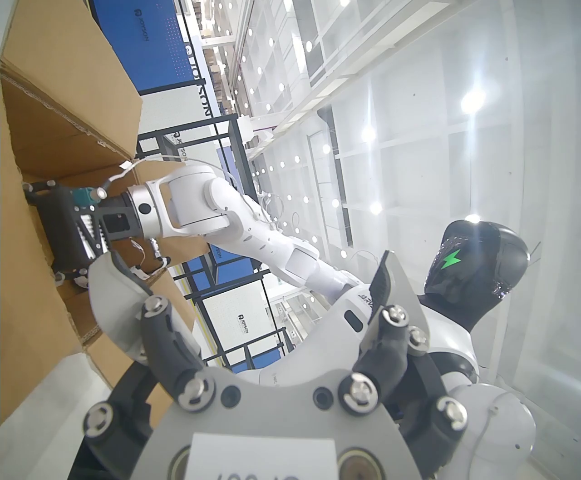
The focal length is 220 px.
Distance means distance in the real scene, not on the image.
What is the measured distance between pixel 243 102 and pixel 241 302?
639.4 centimetres

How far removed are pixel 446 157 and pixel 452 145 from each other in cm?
16.3

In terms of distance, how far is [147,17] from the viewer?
2225mm

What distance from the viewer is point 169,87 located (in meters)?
2.467

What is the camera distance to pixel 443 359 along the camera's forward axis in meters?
0.371

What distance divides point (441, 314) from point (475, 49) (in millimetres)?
3312

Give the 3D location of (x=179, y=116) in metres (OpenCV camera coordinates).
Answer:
(-1.189, -1.552, 2.571)

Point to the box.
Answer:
[58,113]

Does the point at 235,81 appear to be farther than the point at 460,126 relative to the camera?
Yes

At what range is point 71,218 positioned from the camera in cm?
16.6

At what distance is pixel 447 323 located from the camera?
440 millimetres

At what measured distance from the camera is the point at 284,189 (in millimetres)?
7324

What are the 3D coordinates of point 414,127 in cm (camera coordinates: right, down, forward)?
(201.6, -171.5, 309.0)

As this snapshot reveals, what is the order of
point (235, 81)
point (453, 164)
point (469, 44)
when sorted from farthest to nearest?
point (235, 81), point (453, 164), point (469, 44)

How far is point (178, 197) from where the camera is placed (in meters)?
0.309

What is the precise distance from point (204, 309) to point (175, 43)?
3.503 meters

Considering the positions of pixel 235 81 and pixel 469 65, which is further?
pixel 235 81

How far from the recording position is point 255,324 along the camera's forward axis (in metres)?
3.645
